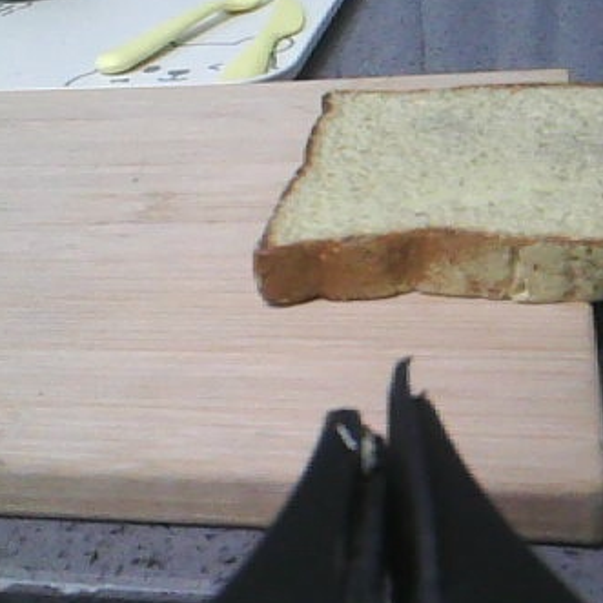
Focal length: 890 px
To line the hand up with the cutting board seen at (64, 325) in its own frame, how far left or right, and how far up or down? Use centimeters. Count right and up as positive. (-8.8, -4.2)
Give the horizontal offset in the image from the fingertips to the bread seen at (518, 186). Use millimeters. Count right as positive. 39
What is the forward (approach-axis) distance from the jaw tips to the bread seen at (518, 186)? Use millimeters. 147
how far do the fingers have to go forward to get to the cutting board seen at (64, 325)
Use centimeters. 12.7
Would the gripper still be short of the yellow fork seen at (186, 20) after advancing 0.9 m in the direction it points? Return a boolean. False
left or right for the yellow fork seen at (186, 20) left
